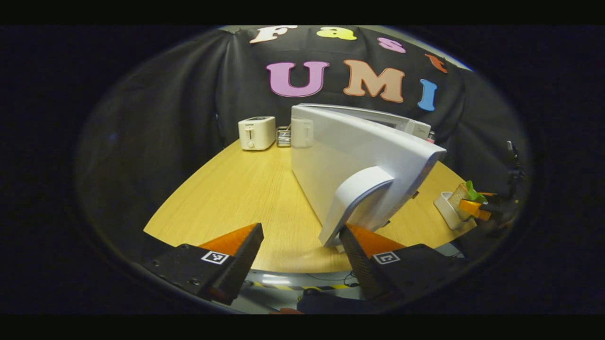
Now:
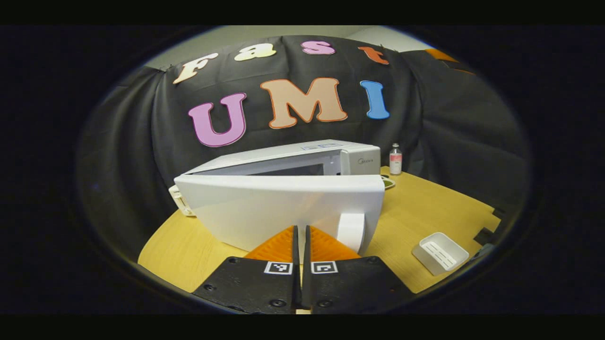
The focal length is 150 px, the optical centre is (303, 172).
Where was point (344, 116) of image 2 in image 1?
[401, 100]
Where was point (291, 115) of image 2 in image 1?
[362, 88]
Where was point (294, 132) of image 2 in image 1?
[358, 101]
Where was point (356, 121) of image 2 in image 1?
[408, 106]
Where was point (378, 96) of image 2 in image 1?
[431, 93]
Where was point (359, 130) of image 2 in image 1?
[408, 114]
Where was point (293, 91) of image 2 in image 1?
[368, 72]
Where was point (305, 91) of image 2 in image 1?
[378, 74]
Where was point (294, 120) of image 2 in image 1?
[363, 92]
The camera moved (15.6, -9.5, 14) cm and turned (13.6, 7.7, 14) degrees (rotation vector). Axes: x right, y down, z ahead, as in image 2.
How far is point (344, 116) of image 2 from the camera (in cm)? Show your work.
Same point in image 1: (401, 100)
Lens distortion: too large to triangulate
Depth by eye ≈ 65.3 cm
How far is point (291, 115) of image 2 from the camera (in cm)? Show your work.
Same point in image 1: (362, 88)
Lens distortion: too large to triangulate
Depth by eye ≈ 62.8 cm
